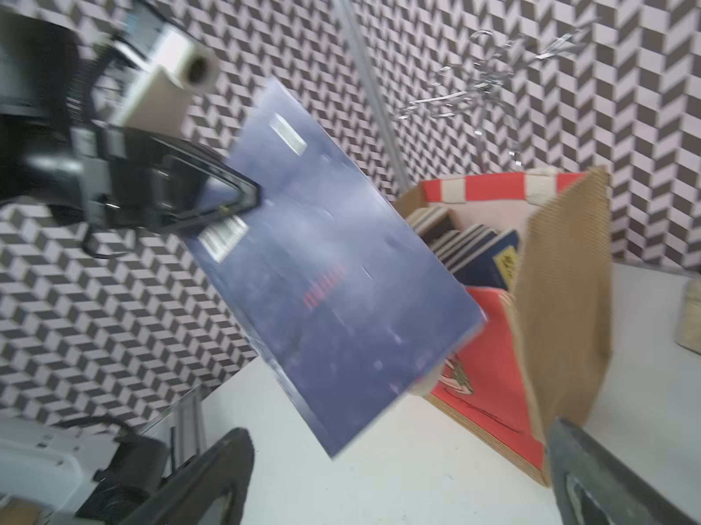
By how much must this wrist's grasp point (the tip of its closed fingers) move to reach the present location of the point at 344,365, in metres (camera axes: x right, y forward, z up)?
(-0.011, 0.110, -0.014)

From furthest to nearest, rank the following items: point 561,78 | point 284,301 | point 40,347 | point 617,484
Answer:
point 40,347 → point 561,78 → point 284,301 → point 617,484

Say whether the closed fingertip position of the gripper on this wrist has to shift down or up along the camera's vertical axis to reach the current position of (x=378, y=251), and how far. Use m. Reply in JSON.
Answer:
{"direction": "up", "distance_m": 0.059}

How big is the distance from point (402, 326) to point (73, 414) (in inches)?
29.03

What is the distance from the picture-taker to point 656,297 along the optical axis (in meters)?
0.39

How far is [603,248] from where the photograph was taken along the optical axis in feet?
0.87

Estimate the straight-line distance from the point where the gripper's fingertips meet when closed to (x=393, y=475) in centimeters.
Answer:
33.0

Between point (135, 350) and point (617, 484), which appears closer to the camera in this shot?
point (617, 484)

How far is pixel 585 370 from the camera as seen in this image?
0.29m

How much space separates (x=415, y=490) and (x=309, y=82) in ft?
2.50

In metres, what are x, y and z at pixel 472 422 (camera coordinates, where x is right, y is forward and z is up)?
(0.147, 0.336, -0.178)

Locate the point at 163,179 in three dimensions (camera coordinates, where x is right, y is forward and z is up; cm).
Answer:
(-14.0, 23.5, 5.9)

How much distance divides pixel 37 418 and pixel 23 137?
59.1cm

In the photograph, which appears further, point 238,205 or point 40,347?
point 40,347

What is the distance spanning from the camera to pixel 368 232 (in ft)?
0.67

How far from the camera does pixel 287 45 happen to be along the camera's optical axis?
26.38 inches

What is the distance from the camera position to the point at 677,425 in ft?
0.90

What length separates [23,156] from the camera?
240 millimetres

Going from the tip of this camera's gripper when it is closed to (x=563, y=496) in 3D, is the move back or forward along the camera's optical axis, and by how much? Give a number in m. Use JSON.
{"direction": "back", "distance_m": 0.019}

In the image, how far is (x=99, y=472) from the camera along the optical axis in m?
0.36

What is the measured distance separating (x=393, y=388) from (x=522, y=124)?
0.53m

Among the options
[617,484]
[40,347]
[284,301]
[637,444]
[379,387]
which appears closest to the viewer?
[617,484]

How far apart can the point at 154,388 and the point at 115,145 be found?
2.006 ft

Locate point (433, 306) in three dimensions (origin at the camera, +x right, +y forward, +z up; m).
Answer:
(0.054, 0.186, -0.027)

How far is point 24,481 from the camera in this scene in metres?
0.33

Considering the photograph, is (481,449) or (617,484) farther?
(481,449)

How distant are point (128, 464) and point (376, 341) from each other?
1.314 ft
